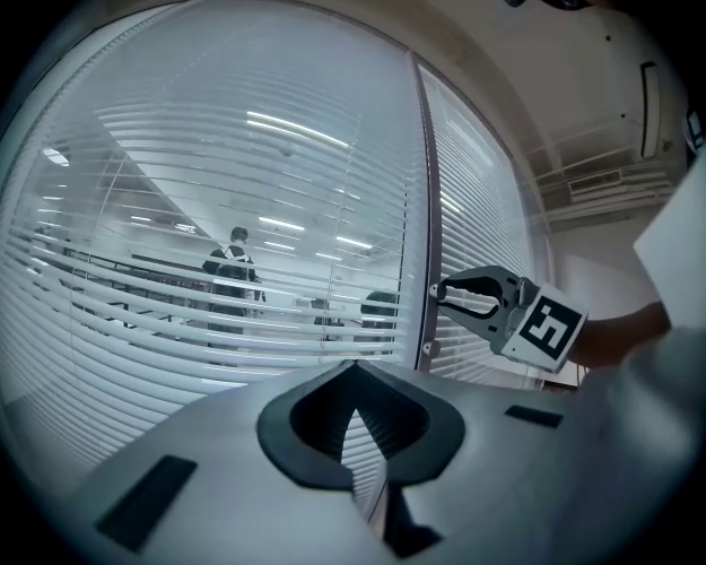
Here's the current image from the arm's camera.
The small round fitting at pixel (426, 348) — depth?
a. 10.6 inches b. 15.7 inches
a.
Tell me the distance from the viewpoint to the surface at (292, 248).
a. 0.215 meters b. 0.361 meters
a.
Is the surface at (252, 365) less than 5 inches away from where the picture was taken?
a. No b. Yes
a.
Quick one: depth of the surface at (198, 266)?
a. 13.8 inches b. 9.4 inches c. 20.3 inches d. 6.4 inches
d.
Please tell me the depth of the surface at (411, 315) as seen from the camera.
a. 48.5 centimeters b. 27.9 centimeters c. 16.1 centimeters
b.
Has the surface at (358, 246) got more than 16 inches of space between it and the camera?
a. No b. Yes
a.
